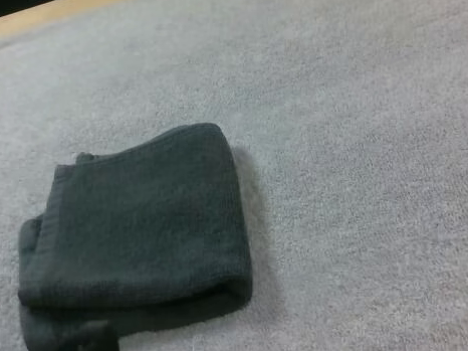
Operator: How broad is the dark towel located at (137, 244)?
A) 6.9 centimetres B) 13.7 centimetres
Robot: B
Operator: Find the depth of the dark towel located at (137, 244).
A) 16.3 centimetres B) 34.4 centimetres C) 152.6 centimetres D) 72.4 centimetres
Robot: B
